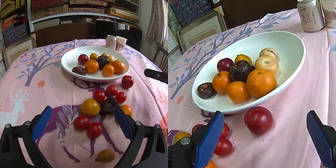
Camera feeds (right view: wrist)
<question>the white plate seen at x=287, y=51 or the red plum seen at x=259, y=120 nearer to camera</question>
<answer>The red plum.</answer>
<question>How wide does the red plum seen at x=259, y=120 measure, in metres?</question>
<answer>Roughly 0.036 metres.</answer>
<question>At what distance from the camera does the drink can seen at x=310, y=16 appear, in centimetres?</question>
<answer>Roughly 32.3 centimetres.</answer>
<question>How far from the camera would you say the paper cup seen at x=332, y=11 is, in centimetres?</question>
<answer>Roughly 29.3 centimetres.</answer>
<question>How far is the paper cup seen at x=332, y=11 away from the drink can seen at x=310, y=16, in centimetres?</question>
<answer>Roughly 5.8 centimetres.</answer>
